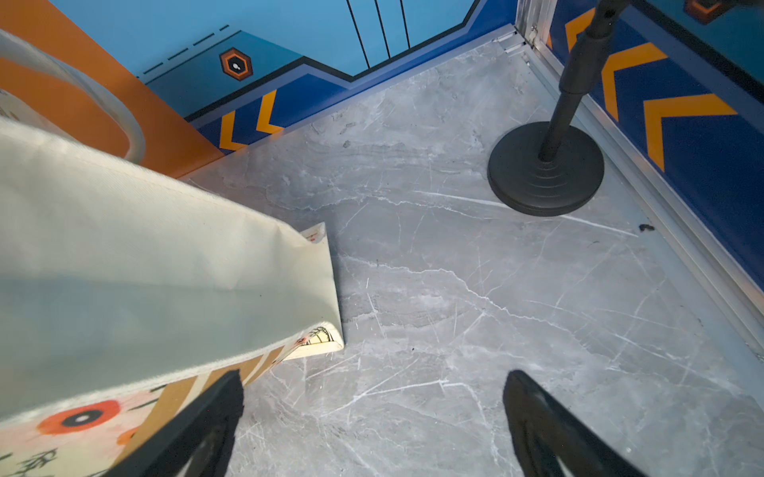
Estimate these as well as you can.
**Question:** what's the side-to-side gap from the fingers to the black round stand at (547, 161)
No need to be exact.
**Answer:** 19cm to the right.

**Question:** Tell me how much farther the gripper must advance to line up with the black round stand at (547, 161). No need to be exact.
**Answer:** Around 23cm forward.

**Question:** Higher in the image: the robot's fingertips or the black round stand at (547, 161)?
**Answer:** The black round stand at (547, 161) is higher in the image.

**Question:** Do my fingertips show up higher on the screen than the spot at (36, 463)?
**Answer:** Yes.

